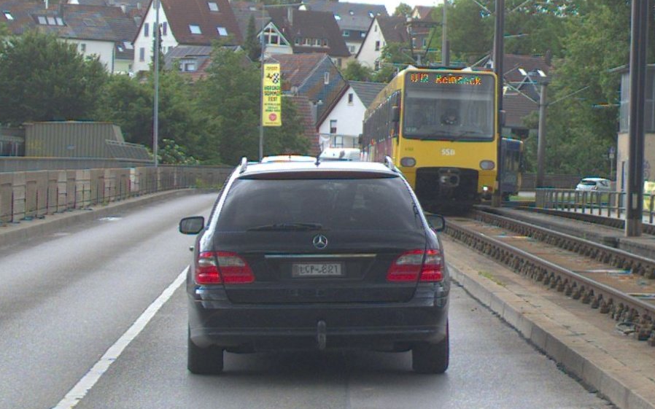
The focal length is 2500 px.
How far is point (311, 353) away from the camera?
15.8 meters

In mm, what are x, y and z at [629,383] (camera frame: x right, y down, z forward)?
(1804, 1062, 14916)

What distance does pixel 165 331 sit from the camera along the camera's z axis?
21153 millimetres

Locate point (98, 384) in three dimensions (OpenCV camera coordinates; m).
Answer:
(-1.47, 1.15, 16.07)

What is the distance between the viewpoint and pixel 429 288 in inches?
621

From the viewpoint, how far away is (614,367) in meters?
16.1

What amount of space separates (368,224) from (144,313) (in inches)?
298

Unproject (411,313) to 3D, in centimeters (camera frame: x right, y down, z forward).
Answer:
(53, 68, 1573)

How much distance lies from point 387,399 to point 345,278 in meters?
0.90

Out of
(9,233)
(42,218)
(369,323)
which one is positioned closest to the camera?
(369,323)

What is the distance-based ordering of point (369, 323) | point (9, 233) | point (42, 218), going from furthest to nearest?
point (42, 218)
point (9, 233)
point (369, 323)

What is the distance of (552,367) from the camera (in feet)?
58.2

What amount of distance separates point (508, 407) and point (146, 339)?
6020 mm

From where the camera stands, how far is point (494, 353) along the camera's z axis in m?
19.1

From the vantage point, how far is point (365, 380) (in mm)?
16705

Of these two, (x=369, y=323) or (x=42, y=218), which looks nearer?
(x=369, y=323)

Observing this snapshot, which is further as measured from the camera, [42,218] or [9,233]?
[42,218]

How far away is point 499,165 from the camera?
62.2 meters

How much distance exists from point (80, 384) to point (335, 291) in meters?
1.78

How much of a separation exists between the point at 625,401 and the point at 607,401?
0.58 feet

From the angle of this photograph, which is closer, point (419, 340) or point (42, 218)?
point (419, 340)

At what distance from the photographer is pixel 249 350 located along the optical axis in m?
16.2

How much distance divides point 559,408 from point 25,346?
5838 mm
